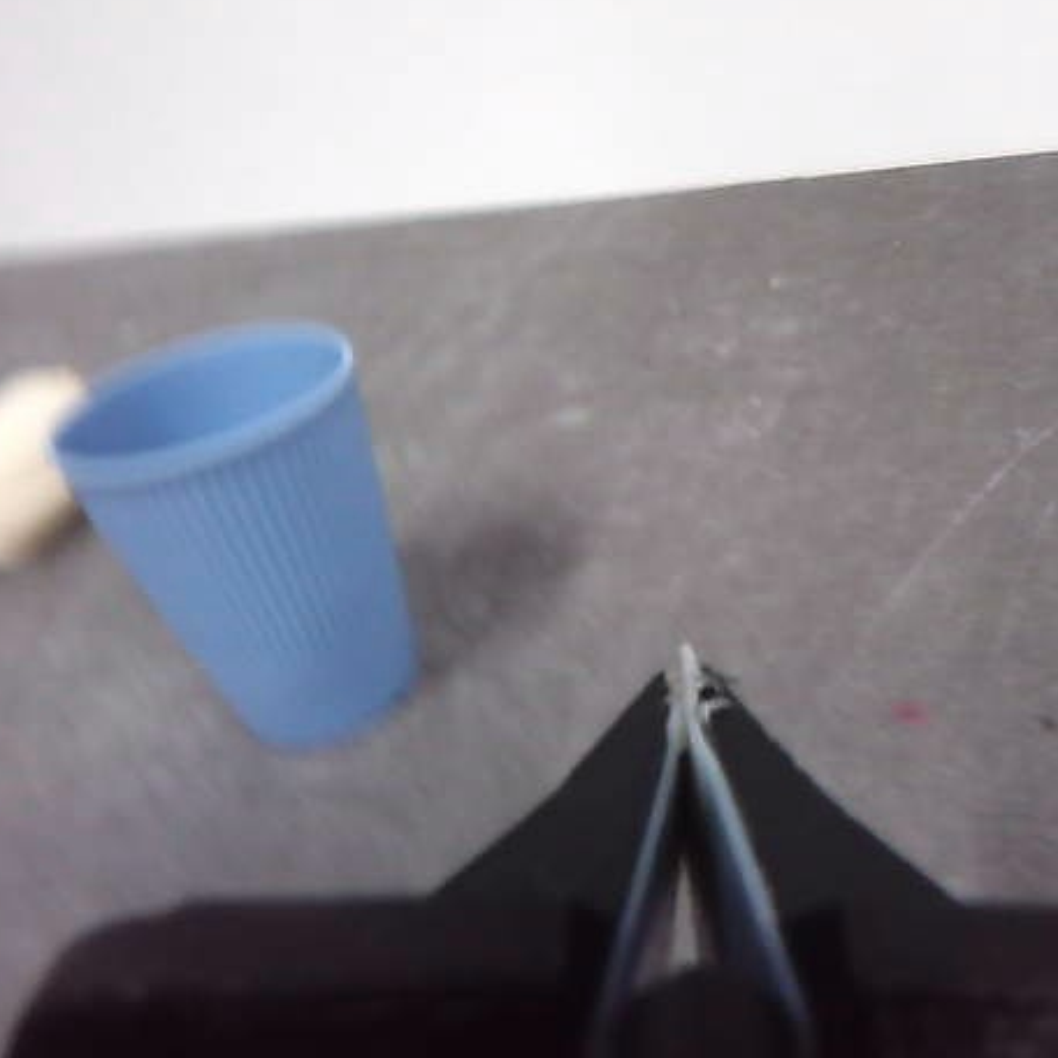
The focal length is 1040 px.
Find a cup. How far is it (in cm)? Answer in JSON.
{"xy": [244, 525], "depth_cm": 27.2}
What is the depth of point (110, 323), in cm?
68.6
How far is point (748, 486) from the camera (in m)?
0.409
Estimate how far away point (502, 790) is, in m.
0.298
